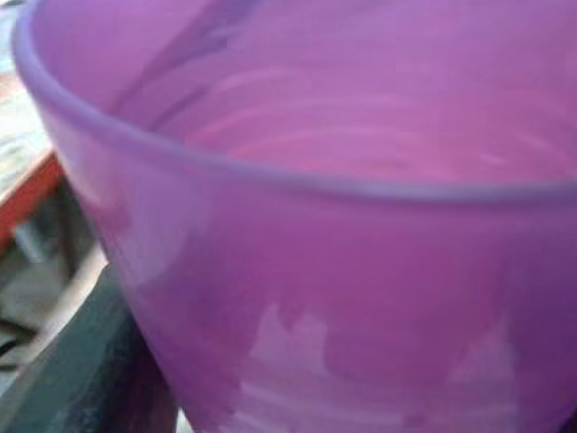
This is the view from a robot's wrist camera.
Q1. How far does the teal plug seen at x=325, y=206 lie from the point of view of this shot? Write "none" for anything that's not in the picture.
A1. none

Q2. The spot at x=23, y=198 from the spot at x=565, y=404, distance?
A2. about 34.2 centimeters

Q3. Give the pixel coordinates of the cup. Write "none" for anything that's not in the picture.
A3. x=366, y=252

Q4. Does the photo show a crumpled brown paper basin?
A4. no

